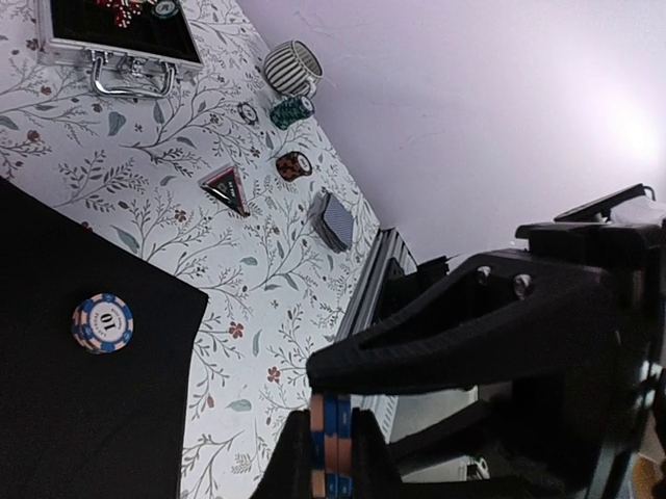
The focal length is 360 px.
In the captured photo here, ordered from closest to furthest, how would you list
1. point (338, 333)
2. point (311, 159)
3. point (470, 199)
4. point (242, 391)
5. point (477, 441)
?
point (477, 441)
point (242, 391)
point (338, 333)
point (311, 159)
point (470, 199)

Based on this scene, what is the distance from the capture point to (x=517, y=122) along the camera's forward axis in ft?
2.02

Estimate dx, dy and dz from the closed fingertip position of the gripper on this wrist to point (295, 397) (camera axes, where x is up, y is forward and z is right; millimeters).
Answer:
(-111, 261, -37)

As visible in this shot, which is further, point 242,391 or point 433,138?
point 433,138

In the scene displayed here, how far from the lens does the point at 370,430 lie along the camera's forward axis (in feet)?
0.26

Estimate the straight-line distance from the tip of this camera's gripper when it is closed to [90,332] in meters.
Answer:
0.18

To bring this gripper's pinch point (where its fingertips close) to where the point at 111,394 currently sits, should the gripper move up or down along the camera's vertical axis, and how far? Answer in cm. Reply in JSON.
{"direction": "down", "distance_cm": 5.2}

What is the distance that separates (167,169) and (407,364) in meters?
0.32

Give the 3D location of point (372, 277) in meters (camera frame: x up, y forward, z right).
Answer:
(-0.055, 0.611, 0.073)

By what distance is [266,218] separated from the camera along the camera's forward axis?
43.2 centimetres

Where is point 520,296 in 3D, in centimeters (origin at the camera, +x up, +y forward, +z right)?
(-1.3, 8.2, 5.0)

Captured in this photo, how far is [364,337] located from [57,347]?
0.21m

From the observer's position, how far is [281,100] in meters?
0.59

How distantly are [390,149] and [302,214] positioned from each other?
0.32 m

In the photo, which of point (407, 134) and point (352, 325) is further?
point (407, 134)

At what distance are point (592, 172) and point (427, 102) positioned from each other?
15.48 inches

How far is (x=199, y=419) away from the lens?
253 mm

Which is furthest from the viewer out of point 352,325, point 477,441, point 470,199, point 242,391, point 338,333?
point 470,199

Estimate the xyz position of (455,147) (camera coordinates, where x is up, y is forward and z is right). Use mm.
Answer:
(203, 681, 259)

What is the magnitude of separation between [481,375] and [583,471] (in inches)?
2.10

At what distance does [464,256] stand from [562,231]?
0.72 metres

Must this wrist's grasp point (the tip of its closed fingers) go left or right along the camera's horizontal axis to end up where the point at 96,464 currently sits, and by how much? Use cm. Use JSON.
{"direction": "left", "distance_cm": 15.4}

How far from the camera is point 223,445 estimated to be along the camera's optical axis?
0.852 ft

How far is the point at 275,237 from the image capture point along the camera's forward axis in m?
0.43

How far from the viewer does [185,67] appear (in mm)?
358

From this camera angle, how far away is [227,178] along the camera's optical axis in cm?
38.8

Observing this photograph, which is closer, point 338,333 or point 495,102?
point 338,333
